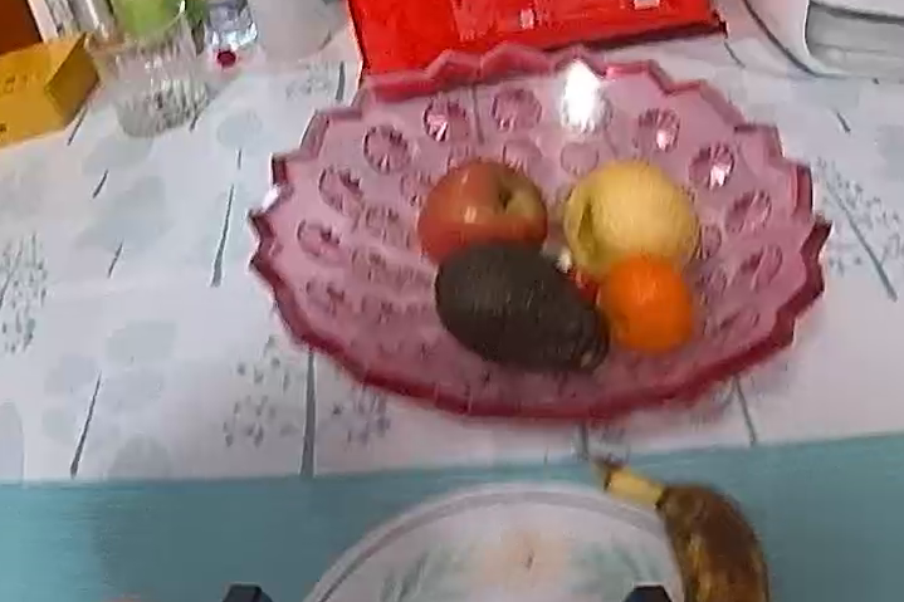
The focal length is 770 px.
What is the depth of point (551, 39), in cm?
51.8
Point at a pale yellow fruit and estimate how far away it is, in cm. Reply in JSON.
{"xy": [628, 207], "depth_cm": 34.4}
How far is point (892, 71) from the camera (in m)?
0.512
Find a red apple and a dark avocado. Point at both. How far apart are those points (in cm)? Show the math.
Red apple: pixel (480, 202), depth: about 36.7 cm
Dark avocado: pixel (508, 304), depth: about 33.0 cm
Difference in the image plane: about 5.6 cm
Depth difference = 36.7 - 33.0 = 3.7 cm
Total distance = sqrt(difference in the image plane^2 + depth difference^2) = sqrt(5.6^2 + 3.7^2) = 6.7 cm
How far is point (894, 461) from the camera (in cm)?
32.3
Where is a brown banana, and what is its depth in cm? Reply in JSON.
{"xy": [718, 554], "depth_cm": 28.1}
